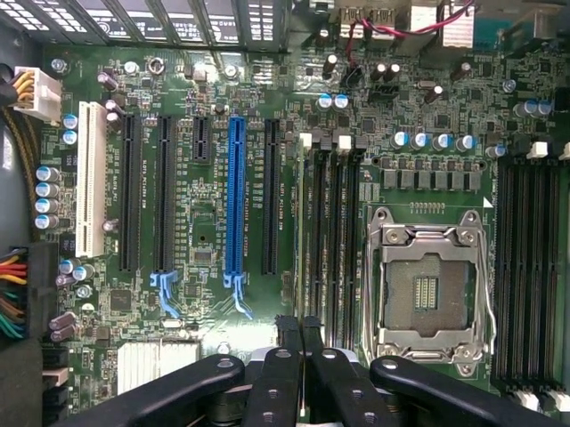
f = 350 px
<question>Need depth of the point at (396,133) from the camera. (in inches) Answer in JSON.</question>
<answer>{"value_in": 8.1}</answer>
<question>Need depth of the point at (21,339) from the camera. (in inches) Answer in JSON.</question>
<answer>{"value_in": 7.0}</answer>
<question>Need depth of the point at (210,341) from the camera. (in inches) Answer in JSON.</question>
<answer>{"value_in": 8.2}</answer>
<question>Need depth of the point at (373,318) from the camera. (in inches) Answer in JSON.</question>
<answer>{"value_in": 8.3}</answer>
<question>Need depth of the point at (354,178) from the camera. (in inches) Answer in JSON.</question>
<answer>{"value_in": 8.3}</answer>
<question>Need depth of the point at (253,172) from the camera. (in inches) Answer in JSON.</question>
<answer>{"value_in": 8.3}</answer>
